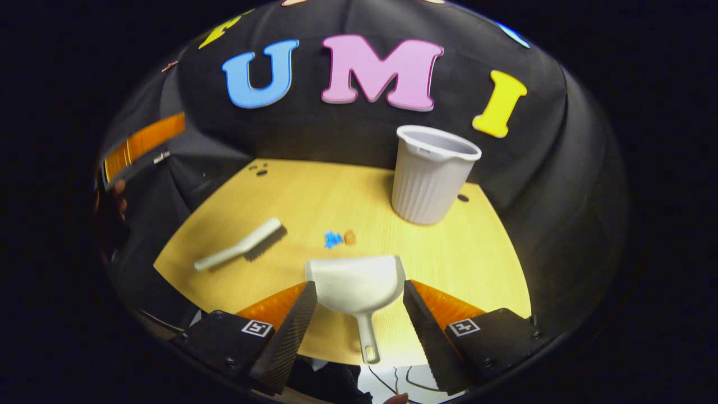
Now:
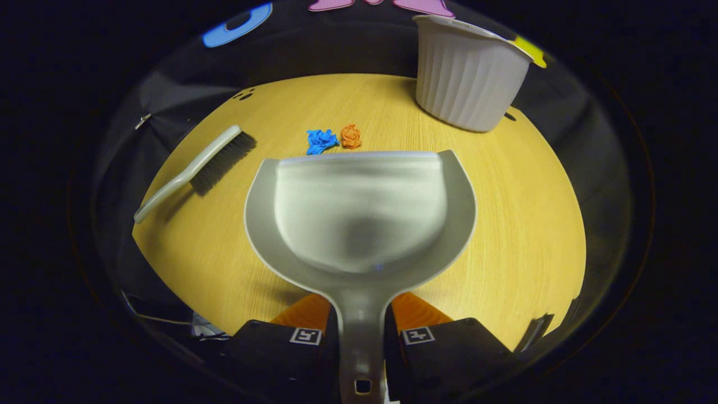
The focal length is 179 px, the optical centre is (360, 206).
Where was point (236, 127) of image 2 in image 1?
moved
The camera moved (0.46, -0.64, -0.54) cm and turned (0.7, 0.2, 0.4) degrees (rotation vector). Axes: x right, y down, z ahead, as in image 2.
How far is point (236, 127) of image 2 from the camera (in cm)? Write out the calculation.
Match in image 1: it moved, so can't triangulate
Depth by eye ≈ 18.9 cm
